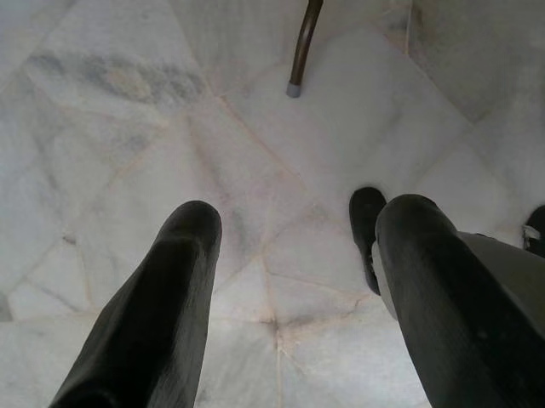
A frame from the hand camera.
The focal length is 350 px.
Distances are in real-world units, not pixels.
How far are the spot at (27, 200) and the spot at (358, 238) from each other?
Approximately 669 mm
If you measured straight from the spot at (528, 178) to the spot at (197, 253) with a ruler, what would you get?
Approximately 660 mm
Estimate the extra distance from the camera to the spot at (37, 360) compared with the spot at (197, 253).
Approximately 651 mm
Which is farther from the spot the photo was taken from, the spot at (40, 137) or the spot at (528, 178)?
The spot at (40, 137)
